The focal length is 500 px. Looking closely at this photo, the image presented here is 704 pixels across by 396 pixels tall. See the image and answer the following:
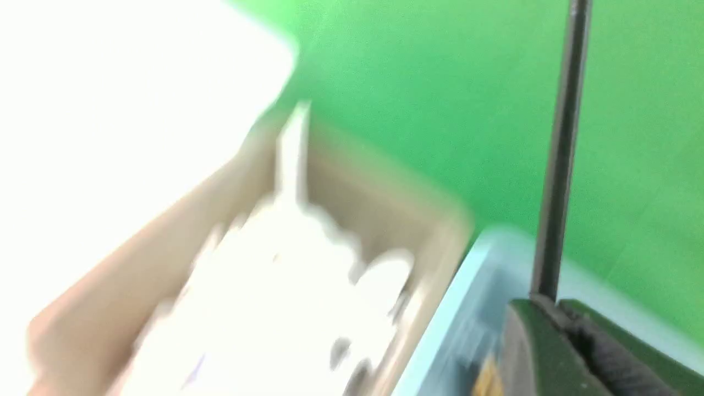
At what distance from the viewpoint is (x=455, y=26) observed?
0.411m

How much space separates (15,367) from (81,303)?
0.054 meters

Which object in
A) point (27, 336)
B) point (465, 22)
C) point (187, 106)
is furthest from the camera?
point (187, 106)

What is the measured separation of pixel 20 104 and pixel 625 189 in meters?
0.633

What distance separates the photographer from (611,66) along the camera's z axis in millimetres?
373

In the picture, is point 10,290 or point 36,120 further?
point 36,120

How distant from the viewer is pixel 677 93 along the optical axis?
36.3 centimetres

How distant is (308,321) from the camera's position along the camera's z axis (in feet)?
1.324

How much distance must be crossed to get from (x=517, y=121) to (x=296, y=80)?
21.3cm

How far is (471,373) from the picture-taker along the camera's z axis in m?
0.461

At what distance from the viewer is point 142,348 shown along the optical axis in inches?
14.48

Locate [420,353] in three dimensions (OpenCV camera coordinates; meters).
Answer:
(0.040, 0.102, 0.346)

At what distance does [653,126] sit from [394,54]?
0.216 m

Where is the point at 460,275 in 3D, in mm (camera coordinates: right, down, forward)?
(81, 57, 411)

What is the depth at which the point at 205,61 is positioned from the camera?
1.582ft

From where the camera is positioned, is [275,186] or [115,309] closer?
[115,309]

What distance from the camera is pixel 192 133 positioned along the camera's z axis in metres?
0.409

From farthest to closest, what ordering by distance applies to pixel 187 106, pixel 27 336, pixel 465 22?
1. pixel 187 106
2. pixel 465 22
3. pixel 27 336

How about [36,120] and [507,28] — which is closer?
[507,28]

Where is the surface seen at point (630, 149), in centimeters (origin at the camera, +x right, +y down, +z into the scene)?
(21.0, -4.5, 39.4)

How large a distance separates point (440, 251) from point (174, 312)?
0.753 ft

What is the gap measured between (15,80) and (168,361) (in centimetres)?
44.9

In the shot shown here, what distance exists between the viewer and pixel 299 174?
492mm
